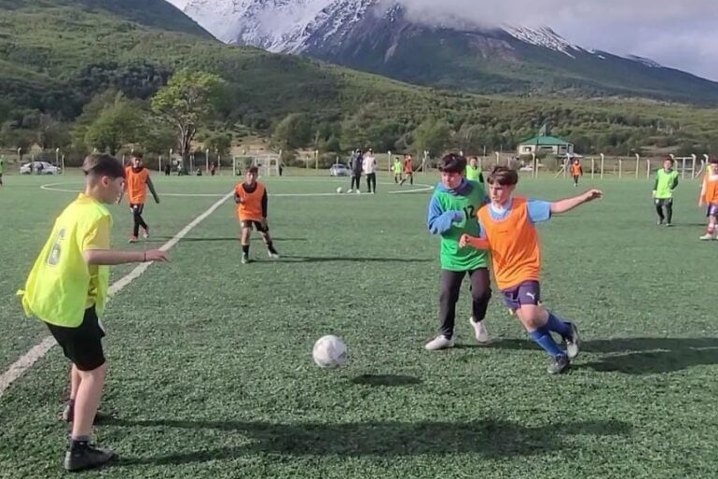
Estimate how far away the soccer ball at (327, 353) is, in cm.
584.4
